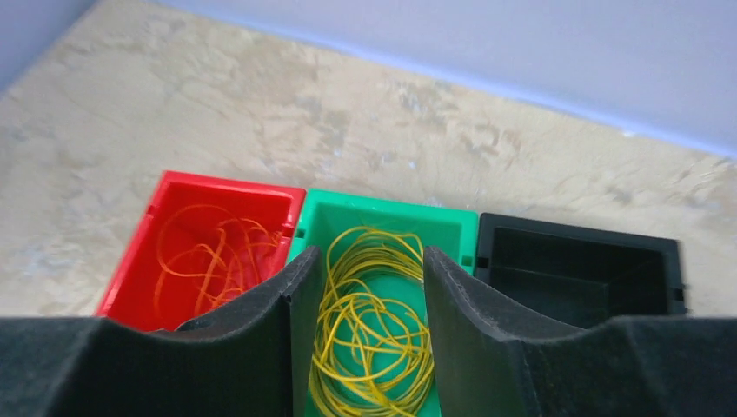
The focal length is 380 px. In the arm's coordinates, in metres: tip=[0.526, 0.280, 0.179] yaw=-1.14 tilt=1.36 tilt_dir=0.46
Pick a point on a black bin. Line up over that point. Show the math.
Black bin: pixel (587, 275)
Where the gripper would land: (398, 326)
Gap right in the image ≈ 0.146 m
Gap up in the image ≈ 0.033 m
Image right, in the arm's axes = (cos(yaw), sin(yaw)) = (cos(-1.14), sin(-1.14)) = (0.418, -0.909)
Image up, in the arm's axes = (-sin(yaw), cos(yaw)) = (0.909, 0.418)
Move = gap right × image right + gap up × image up = 0.146 × (0.418, -0.909) + 0.033 × (0.909, 0.418) = (0.091, -0.119) m
Target = tip + move = (0.526, 0.280) + (0.091, -0.119) = (0.617, 0.161) m
Distance to move = √(0.091² + (-0.119)²) = 0.150 m
Lined up before the move (within 0.02 m)? 0.150 ≥ 0.02, so no
